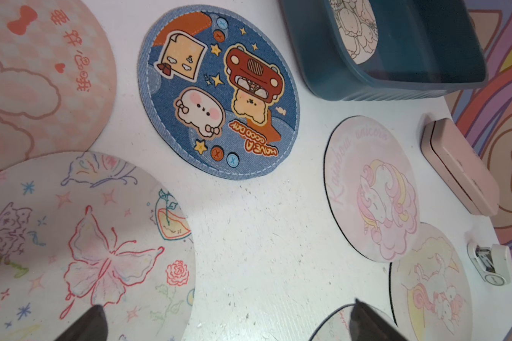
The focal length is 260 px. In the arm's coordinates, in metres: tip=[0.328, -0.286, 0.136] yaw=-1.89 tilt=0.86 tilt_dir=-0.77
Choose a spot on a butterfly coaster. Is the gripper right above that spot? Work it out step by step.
Butterfly coaster: at (49, 266)
Going straight down, the gripper lands at: (154, 285)
Gap right in the picture ≈ -0.071 m
Gap up in the picture ≈ 0.014 m
Picture right, in the arm's axes = (cos(yaw), sin(yaw)) = (cos(-1.89), sin(-1.89)) = (-0.314, -0.949)
Picture up, in the arm's axes = (-sin(yaw), cos(yaw)) = (0.949, -0.314)
Move = gap right × picture right + gap up × picture up = -0.071 × (-0.314, -0.949) + 0.014 × (0.949, -0.314) = (0.036, 0.063) m
New position = tip + move = (0.328, -0.286) + (0.036, 0.063) = (0.364, -0.223) m
Distance to move = √(0.036² + 0.063²) = 0.073 m
Lined up (within 0.02 m)? 0.073 ≥ 0.02, so no
